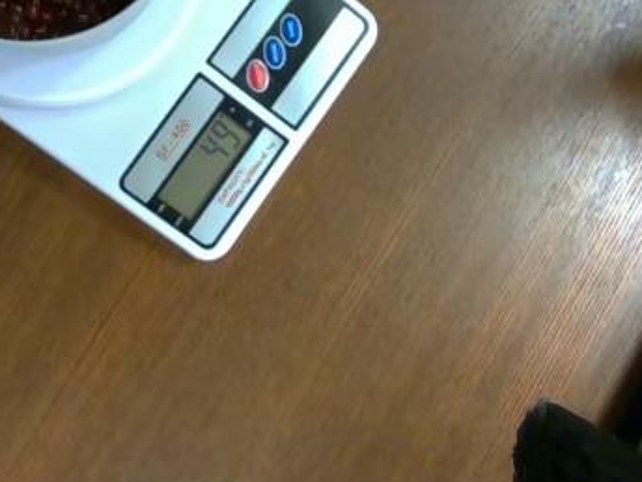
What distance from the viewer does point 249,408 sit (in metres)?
0.313

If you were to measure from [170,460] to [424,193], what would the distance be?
0.192 m

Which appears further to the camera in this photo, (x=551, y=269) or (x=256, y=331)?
(x=551, y=269)

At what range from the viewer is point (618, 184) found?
1.163 feet

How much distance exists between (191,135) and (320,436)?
16.7cm

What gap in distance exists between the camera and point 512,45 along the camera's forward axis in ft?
1.128

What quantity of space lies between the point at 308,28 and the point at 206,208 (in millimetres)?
104

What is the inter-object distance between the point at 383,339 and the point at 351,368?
2.3 centimetres

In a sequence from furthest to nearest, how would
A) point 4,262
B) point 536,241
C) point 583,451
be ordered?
point 536,241 → point 4,262 → point 583,451

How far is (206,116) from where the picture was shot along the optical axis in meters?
0.290

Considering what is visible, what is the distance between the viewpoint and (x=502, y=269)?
1.118 ft

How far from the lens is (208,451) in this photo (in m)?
0.309

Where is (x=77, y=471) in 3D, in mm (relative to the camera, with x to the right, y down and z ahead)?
(-123, 116, 296)

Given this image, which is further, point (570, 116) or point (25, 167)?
point (570, 116)

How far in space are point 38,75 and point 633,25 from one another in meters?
0.321

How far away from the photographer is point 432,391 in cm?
33.2

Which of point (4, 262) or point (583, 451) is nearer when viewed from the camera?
point (583, 451)

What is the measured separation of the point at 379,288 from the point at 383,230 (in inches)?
1.20

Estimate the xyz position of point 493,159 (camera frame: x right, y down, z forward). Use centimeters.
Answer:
(9.2, -4.4, 34.1)

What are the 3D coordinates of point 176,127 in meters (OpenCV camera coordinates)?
(-0.070, -0.055, 0.286)

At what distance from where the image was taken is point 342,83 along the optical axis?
0.310 meters

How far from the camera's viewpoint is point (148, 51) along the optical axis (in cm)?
27.4

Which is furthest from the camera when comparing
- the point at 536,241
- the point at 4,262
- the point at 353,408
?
the point at 536,241
